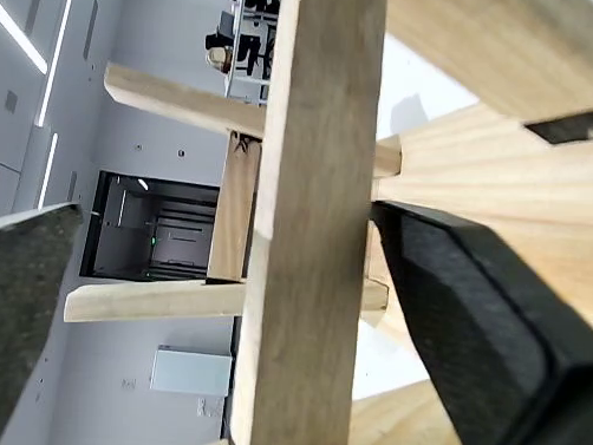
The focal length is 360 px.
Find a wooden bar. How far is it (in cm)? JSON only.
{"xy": [295, 360], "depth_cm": 7.5}
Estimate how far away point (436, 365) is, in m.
0.066
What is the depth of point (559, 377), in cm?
4.4
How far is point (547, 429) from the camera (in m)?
0.046
